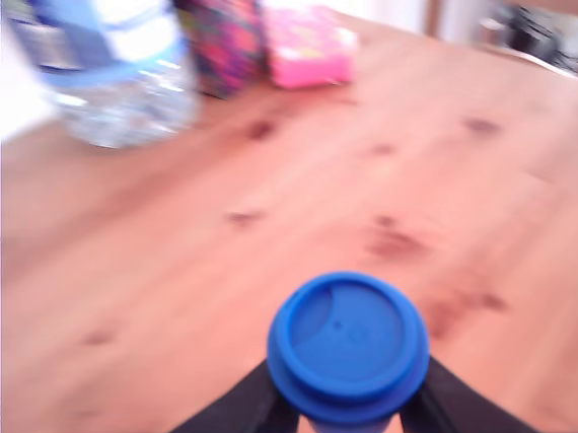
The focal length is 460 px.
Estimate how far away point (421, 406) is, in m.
0.09
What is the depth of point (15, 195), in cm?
44.7
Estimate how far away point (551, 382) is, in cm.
28.1
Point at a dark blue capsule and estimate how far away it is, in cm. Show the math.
Position in the image: (348, 342)
Opposite edges: (294, 406), (404, 296)
Span in pixels = √((404 - 294)² + (406 - 296)²) = 156 px
Actual span ≈ 3.4 cm
Depth = focal length × actual span / span in pixels = 460 × 3.4 / 156 = 10.0 cm
